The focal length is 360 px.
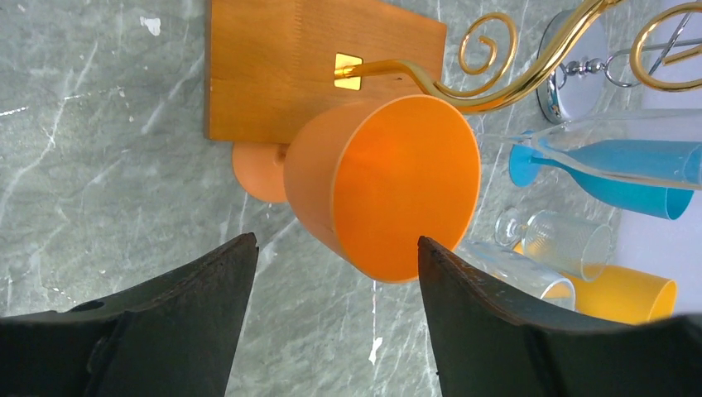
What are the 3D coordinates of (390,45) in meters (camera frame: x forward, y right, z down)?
(0.303, 0.034, -0.132)

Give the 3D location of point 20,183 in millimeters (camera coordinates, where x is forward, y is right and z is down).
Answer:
(209, -195, -10)

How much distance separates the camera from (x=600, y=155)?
1.046ft

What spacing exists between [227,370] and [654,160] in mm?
343

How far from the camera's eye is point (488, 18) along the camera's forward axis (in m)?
0.355

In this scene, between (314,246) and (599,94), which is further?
(599,94)

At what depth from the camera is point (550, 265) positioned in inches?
16.45

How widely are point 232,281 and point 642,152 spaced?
338 millimetres

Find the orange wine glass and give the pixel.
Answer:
(389,183)

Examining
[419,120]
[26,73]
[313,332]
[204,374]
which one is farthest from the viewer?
[313,332]

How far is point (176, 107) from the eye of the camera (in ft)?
0.802

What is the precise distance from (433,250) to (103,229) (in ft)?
0.730

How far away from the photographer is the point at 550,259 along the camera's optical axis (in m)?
0.413

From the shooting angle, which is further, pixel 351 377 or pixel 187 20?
pixel 351 377

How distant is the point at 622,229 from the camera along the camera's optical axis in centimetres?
73.2

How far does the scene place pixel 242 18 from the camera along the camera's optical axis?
23.8 cm

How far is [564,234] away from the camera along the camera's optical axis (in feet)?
1.296

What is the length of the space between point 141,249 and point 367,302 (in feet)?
0.718
